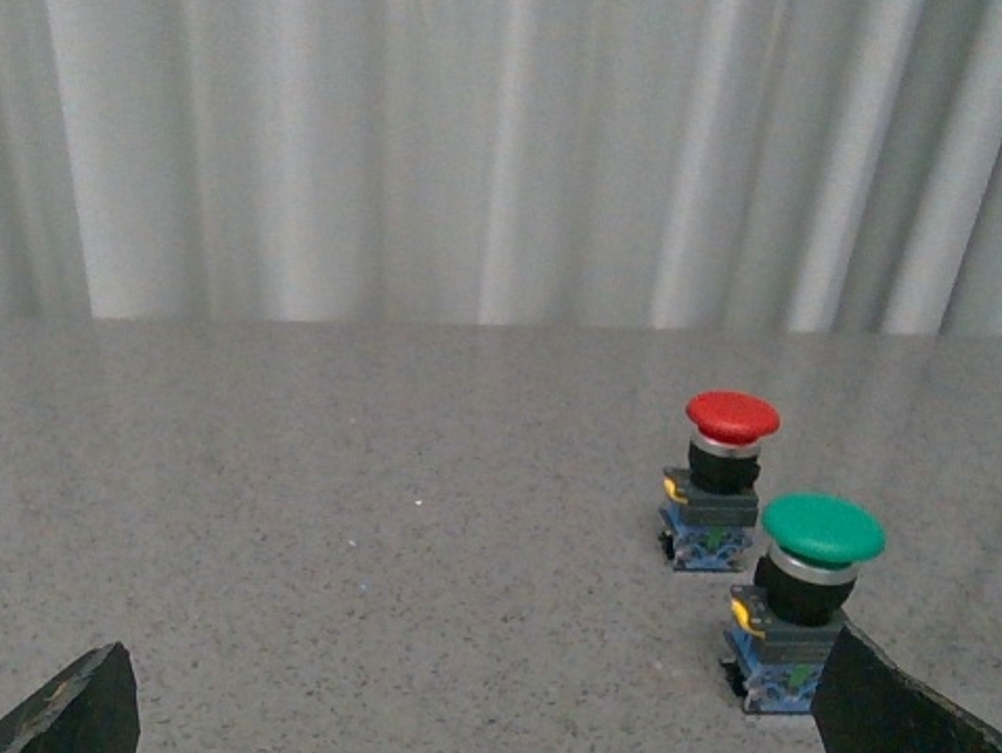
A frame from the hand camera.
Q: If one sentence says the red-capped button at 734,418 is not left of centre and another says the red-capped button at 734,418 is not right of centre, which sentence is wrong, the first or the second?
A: The second.
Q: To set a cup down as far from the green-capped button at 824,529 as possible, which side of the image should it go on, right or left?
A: Left.
